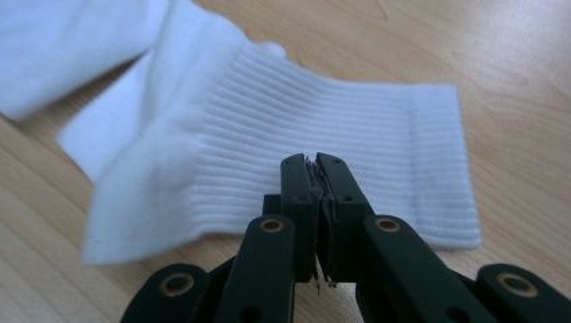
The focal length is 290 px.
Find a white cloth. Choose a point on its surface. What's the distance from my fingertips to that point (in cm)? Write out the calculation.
Where the fingertips would meet: at (308, 178), depth ≈ 11.2 cm
White cloth: at (179, 143), depth ≈ 9.0 cm
Forward = object depth - fingertip depth = 9.0 - 11.2 = -2.2 cm
Right of the fingertips ≈ -4.1 cm
Down from the fingertips ≈ -1.2 cm
Distance = √(forward² + right² + down²) = √((-2.2)² + (-4.1)² + (-1.2)²) = 4.8 cm
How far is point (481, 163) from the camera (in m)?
0.124
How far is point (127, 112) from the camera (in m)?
0.123
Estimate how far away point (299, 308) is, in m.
0.102
